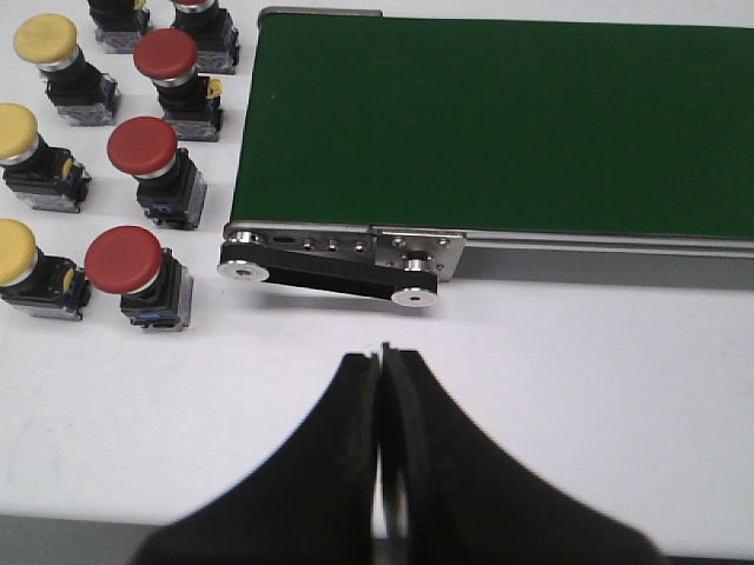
Prompt: Would nudging the camera rightward bring the yellow button at pixel (x=45, y=38) closer to the middle of the view?
Response: no

Prompt: If this photo were rotated 180 degrees, which would then sit nearer the top edge, the yellow button at pixel (x=45, y=38) or the red button at pixel (x=124, y=258)?
Response: the red button

